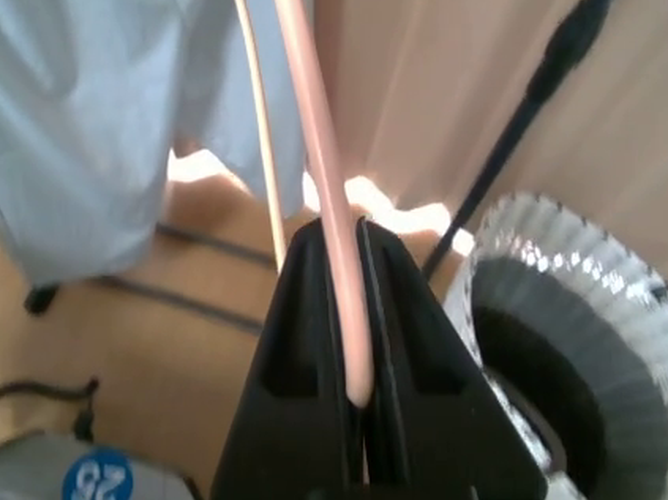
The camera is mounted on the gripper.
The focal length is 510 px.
<question>For pixel (621, 29) and pixel (174, 232), which is farther from the camera?
(A) pixel (174, 232)
(B) pixel (621, 29)</question>
<answer>A</answer>
<question>distance pixel (174, 232) and pixel (84, 199)
(A) 85 centimeters
(B) 18 centimeters
(C) 8 centimeters
(D) 39 centimeters</question>
<answer>D</answer>
<question>Say which is nearer to the lens: pixel (84, 199) or pixel (198, 238).
(A) pixel (198, 238)
(B) pixel (84, 199)</question>
<answer>B</answer>
<question>Work out how far pixel (621, 29) is from pixel (198, 238).
(A) 341 centimeters
(B) 690 centimeters
(C) 169 centimeters
(D) 84 centimeters</question>
<answer>D</answer>
